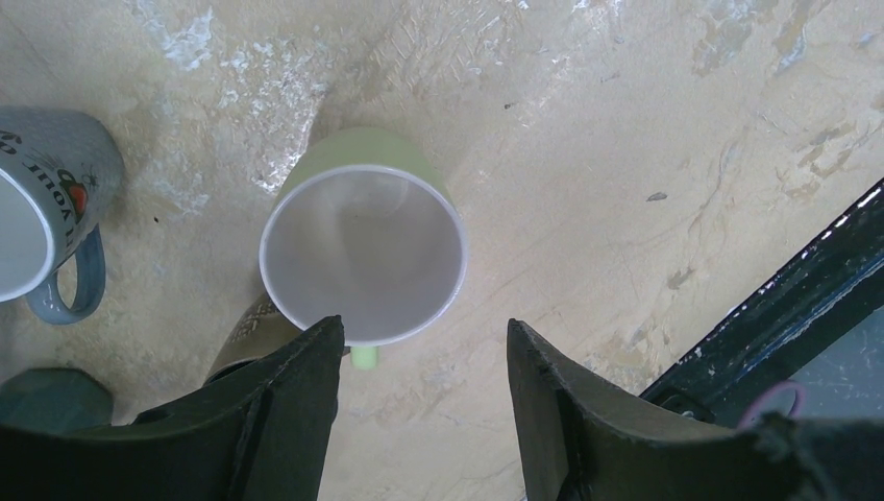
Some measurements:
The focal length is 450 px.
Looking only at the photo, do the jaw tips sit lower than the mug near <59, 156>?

Yes.

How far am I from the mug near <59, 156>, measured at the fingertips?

Around 16.4 centimetres to the mug near <59, 156>.

